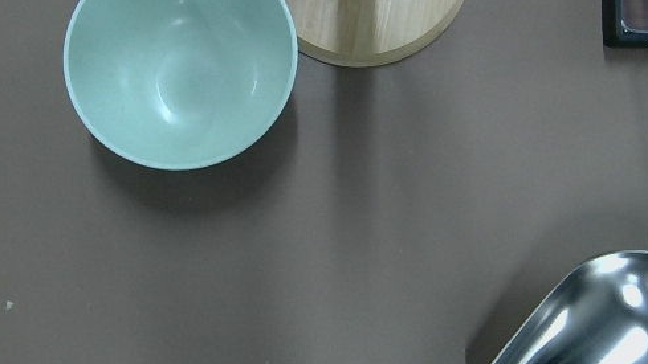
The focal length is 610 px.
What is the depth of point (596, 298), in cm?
36.6
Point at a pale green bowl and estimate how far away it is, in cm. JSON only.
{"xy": [180, 53], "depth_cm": 40.0}
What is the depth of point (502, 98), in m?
0.40
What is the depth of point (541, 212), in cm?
39.5
